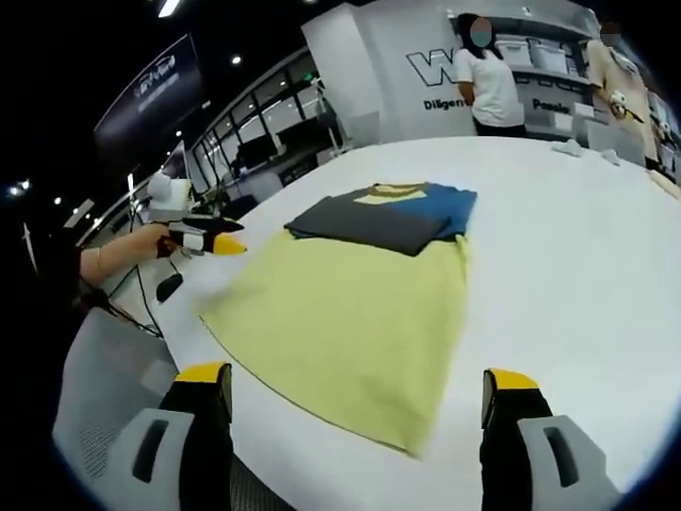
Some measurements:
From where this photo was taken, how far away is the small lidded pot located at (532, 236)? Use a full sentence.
No small lidded pot in view, so I can't say.
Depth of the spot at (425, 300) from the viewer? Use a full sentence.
The spot at (425, 300) lies at roughly 20.8 centimetres from the camera.
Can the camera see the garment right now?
Yes
